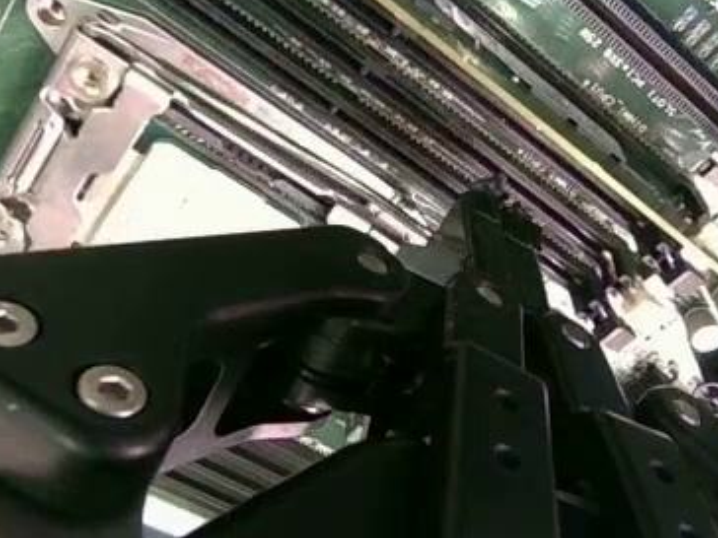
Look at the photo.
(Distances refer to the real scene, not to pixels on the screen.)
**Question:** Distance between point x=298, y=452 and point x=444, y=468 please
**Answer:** 0.151 meters.

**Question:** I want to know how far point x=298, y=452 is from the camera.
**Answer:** 0.223 meters.

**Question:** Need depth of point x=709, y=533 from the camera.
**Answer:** 0.081 meters.

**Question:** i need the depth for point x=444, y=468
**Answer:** 0.077 meters.

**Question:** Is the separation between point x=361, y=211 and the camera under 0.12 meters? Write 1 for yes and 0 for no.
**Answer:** 0

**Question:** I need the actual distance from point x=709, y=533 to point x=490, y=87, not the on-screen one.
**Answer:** 0.095 meters.

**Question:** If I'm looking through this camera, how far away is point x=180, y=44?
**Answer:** 0.157 meters.

